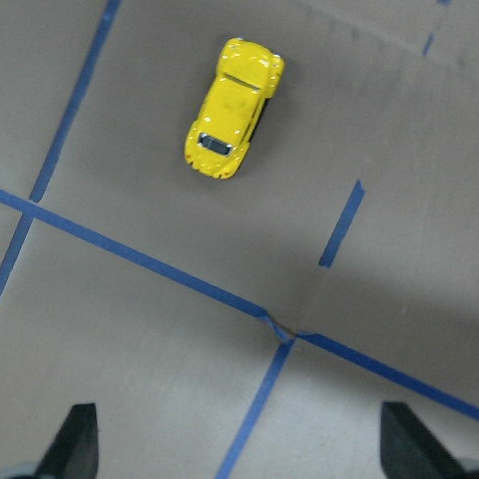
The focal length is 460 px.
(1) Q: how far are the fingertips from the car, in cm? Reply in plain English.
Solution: About 26.3 cm straight-line.
